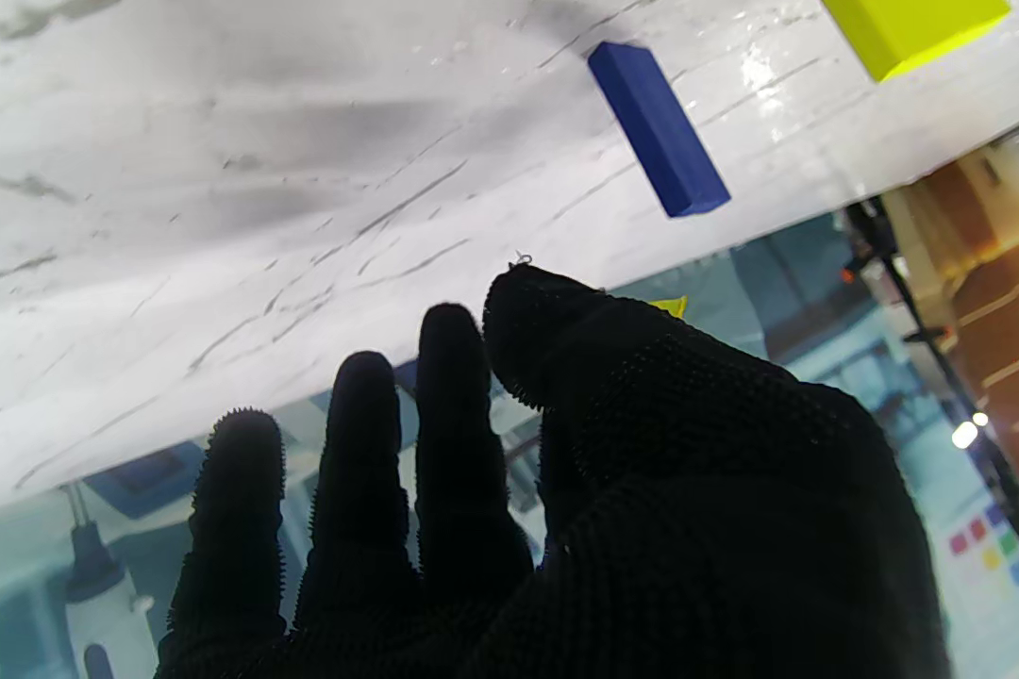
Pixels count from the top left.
How long is the blue domino physically? In cm, please. Digits only.
4.4
Give me the range from the camera to the blue domino. In cm, please. Digits only.
11.2
